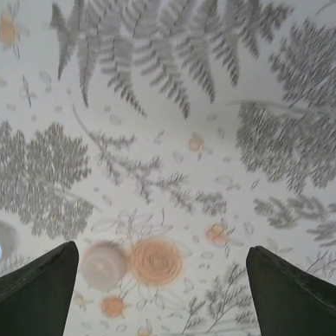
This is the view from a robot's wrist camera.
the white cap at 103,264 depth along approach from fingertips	0.053 metres
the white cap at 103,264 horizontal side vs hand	left
